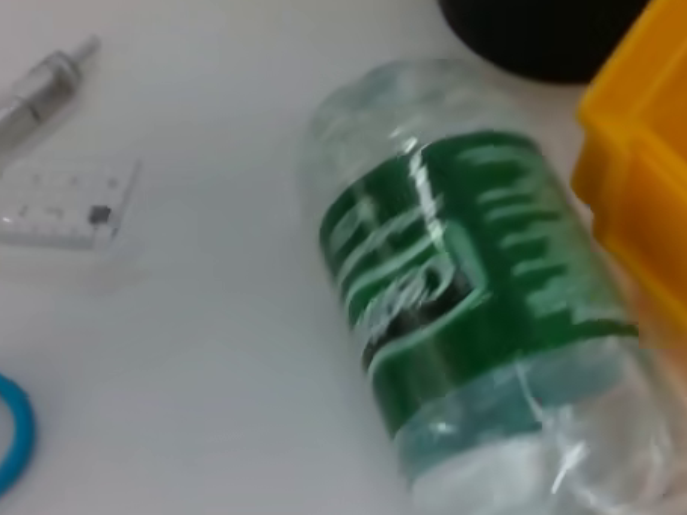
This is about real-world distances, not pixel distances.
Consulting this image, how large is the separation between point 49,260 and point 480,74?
13.6 cm

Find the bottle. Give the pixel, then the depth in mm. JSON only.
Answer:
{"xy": [518, 352], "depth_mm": 167}

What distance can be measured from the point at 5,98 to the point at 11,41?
1.20 inches

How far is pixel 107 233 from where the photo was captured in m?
0.23

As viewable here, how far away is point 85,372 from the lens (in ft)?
0.76

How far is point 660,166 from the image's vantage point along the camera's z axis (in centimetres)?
18.1

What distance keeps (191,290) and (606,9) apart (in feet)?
0.45

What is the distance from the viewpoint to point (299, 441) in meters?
0.22

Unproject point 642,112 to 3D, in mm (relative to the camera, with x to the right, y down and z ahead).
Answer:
(64, -31, 192)

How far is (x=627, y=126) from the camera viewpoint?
19.0 centimetres

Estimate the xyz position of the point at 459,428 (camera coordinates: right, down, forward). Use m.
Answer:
(0.021, 0.032, 0.167)

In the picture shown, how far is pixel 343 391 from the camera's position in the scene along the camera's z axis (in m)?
0.23

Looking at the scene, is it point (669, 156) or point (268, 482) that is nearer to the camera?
point (669, 156)

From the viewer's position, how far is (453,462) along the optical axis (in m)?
0.17

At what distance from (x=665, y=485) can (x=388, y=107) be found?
95 mm

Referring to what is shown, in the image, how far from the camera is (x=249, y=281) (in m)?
0.24

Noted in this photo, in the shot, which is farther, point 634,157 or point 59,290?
point 59,290
